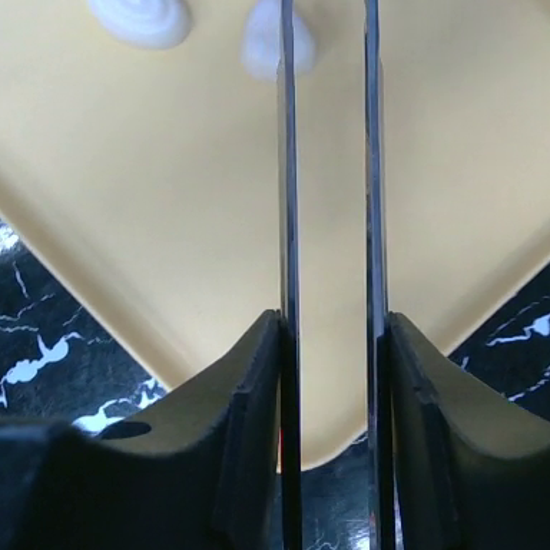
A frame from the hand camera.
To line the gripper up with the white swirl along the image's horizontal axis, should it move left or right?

left

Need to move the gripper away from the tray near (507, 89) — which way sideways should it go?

left

